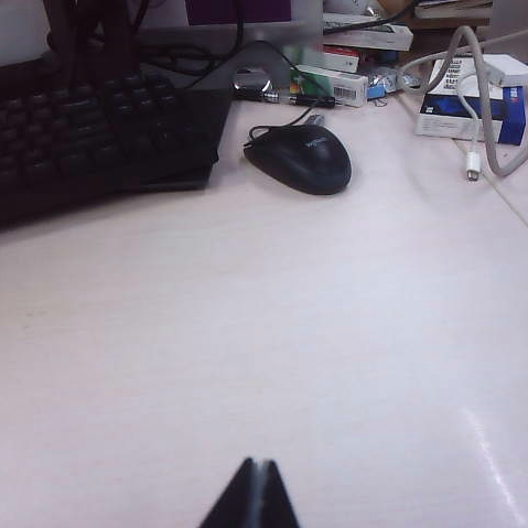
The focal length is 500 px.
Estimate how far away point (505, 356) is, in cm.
26.7
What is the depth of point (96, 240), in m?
0.362
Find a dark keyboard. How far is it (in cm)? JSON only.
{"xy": [56, 132], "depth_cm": 39.8}
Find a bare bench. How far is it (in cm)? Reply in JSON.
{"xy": [311, 331], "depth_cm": 28.6}
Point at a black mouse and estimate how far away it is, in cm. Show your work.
Pixel: (302, 157)
Opposite edges: (286, 185), (316, 125)
Size in pixels = √((316 − 286)² + (185 − 125)²) = 67 px
True size ≈ 5.8 cm
Distance = focal length × true size ÷ size in pixels = 500 × 5.8 ÷ 67 = 43.3 cm
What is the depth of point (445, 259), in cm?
33.3
